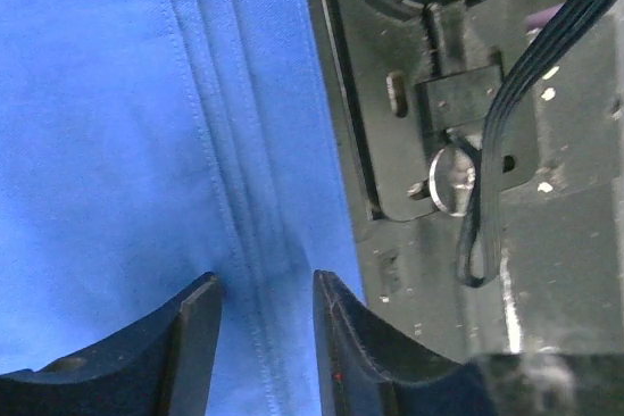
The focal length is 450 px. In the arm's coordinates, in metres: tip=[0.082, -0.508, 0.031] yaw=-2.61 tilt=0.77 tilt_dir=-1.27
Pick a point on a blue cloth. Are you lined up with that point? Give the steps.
Blue cloth: at (127, 135)
Going straight down, the gripper lands at: (262, 277)
Gap right in the picture ~ -0.042 m
Gap up in the picture ~ 0.048 m
Picture right, in the arm's axes = (cos(yaw), sin(yaw)) = (cos(-2.61), sin(-2.61)) = (-0.862, -0.507)
Picture up, in the arm's axes = (-sin(yaw), cos(yaw)) = (0.507, -0.862)
Move = gap right * picture right + gap up * picture up = -0.042 * (-0.862, -0.507) + 0.048 * (0.507, -0.862) = (0.061, -0.020) m
Goal = tip + move = (0.082, -0.508) + (0.061, -0.020) = (0.143, -0.528) m
Distance to move = sqrt(0.061**2 + (-0.020)**2) = 0.064 m
Lined up (within 0.02 m)? 0.064 >= 0.02, so no
